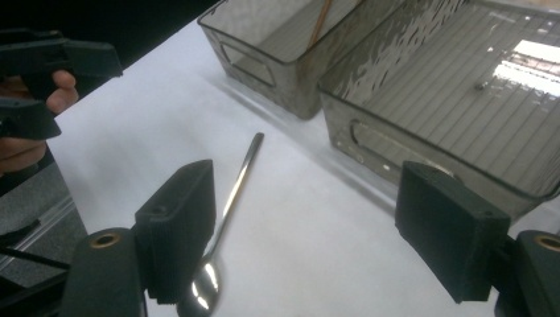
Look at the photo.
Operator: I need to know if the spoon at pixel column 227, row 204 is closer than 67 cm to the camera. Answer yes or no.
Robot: yes
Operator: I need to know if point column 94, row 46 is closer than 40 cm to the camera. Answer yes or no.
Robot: yes
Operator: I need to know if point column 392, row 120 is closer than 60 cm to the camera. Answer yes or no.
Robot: yes
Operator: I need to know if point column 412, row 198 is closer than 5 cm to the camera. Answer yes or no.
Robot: no
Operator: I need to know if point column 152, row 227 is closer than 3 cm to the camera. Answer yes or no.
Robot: no
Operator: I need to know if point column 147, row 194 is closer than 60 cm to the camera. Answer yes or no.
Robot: yes
